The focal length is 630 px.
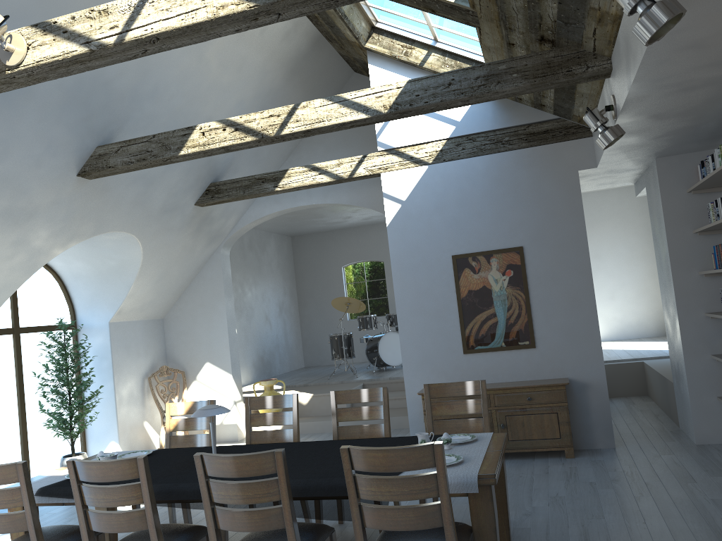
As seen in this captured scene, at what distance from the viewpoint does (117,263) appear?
760cm

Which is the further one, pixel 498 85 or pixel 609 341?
pixel 609 341

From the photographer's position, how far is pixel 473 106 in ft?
21.7

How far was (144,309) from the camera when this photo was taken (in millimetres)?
8430

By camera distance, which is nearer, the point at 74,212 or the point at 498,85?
the point at 498,85

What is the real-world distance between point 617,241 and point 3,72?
11.2 m

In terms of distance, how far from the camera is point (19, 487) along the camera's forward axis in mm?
3325

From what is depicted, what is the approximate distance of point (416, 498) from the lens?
2710 millimetres

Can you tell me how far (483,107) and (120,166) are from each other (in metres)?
3.66

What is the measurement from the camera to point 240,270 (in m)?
11.6

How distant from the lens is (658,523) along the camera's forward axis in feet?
13.5

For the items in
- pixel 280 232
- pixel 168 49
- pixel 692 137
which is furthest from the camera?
pixel 280 232

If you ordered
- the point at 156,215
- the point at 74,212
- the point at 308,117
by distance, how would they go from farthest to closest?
1. the point at 156,215
2. the point at 74,212
3. the point at 308,117

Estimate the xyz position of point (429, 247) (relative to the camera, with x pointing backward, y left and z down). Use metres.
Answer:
(-6.71, -0.73, -0.25)

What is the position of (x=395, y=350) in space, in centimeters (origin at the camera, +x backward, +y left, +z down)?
(-1103, -62, 141)

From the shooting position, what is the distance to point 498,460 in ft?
10.9

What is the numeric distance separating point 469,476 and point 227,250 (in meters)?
6.56

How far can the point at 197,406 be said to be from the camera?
526 centimetres

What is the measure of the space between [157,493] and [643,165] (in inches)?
217

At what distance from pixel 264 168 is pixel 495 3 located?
15.0 feet

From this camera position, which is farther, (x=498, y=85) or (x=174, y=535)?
(x=498, y=85)

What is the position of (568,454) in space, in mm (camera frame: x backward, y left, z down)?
(-5931, -1970, 1742)

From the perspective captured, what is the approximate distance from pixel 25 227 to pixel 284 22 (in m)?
3.21
